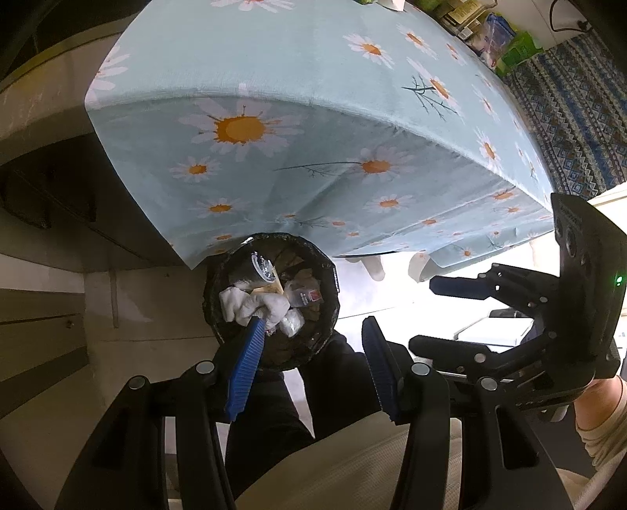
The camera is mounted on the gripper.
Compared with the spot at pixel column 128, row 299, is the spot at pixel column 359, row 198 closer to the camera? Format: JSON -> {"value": true}
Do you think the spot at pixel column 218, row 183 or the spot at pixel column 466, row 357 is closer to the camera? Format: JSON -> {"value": "spot at pixel column 466, row 357"}
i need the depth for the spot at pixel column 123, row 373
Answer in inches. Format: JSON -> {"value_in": 24.8}
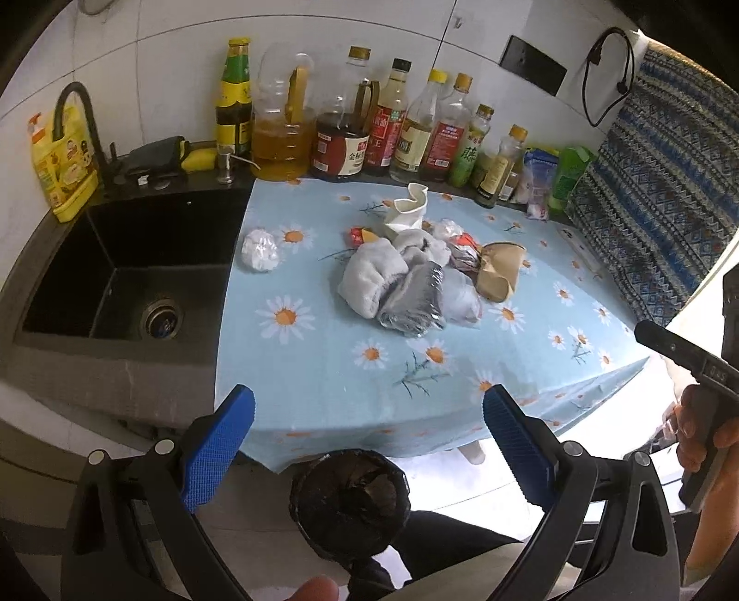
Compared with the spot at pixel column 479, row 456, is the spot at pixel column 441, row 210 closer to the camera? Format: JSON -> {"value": true}
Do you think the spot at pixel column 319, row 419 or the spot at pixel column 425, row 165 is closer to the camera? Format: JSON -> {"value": "spot at pixel column 319, row 419"}
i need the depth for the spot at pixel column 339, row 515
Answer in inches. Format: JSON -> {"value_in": 21.4}
